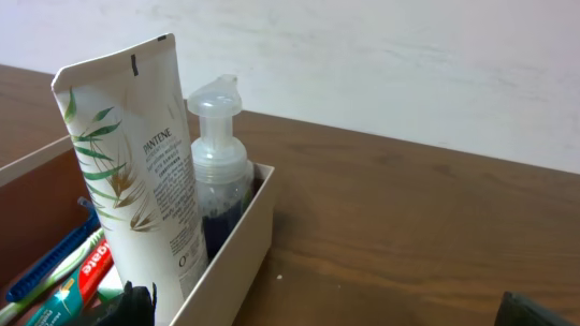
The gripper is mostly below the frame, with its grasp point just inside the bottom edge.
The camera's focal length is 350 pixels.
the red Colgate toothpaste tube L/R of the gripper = Left.
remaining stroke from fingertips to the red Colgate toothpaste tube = 0.12 m.
